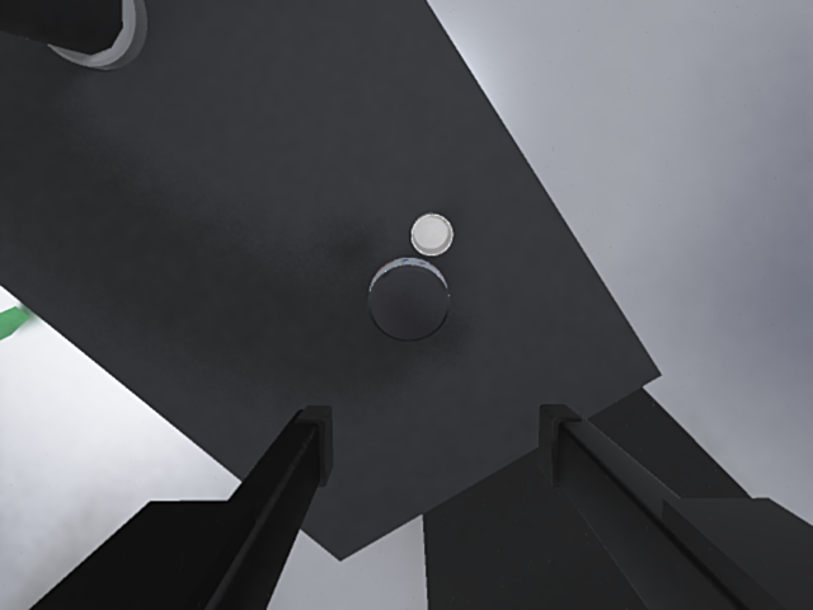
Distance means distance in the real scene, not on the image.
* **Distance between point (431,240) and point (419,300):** 63 mm
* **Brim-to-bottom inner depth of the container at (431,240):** 17 mm
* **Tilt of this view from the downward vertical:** 22 deg
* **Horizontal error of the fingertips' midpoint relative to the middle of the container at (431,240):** 25 mm
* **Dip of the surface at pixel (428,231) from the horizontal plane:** 0 deg
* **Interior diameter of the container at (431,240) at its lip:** 39 mm
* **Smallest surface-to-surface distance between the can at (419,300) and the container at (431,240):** 10 mm
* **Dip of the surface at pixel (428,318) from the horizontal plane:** 0 deg
